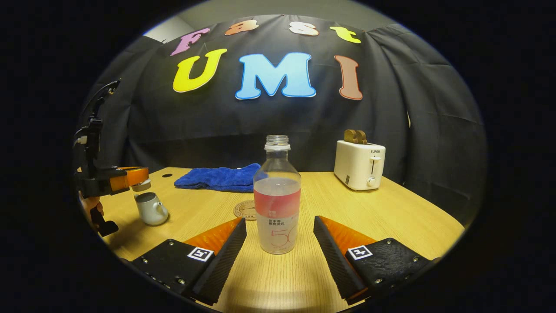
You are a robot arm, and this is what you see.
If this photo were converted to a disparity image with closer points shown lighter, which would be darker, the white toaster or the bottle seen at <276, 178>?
The white toaster.
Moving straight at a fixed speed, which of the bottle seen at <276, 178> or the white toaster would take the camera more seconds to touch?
The white toaster.
